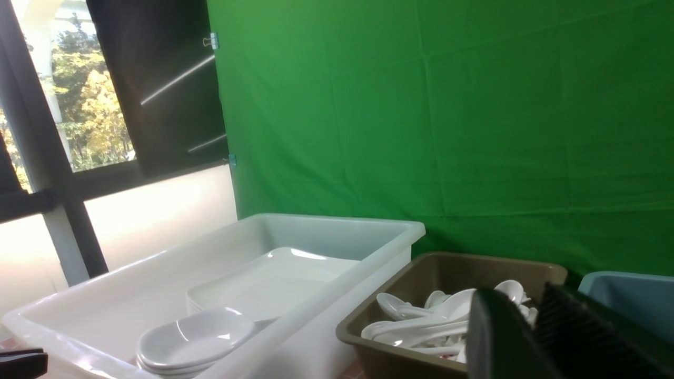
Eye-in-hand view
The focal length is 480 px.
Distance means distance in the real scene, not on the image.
Between the point at x=408, y=197 and the point at x=633, y=43, the distance is 389 millimeters.
The distance separating the point at x=188, y=196 and the point at x=185, y=138 is roughly 475 millimeters.
Of the two, the point at x=185, y=138 and the point at x=188, y=196, the farther is the point at x=188, y=196.
The picture puts the point at x=491, y=88 at a depth of 693 millimeters.
Relative to the camera, the point at x=633, y=43 sits at a depth of 586 millimeters.
Relative to the camera, the point at x=408, y=197 sits at a depth of 823 millimeters.
